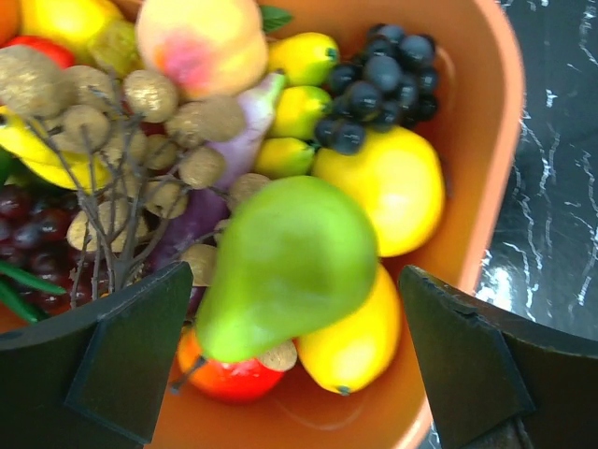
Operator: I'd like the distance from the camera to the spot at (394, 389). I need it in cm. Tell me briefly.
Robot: It's about 19.4 centimetres away.
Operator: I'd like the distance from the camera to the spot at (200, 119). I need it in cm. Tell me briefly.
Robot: It's about 18.1 centimetres away.
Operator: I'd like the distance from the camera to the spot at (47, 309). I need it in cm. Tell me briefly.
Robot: It's about 23.7 centimetres away.
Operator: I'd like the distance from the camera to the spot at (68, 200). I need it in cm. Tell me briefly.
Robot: It's about 23.8 centimetres away.
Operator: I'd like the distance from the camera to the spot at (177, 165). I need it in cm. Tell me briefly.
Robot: It's about 18.3 centimetres away.
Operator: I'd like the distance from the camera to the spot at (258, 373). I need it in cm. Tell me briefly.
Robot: It's about 20.7 centimetres away.
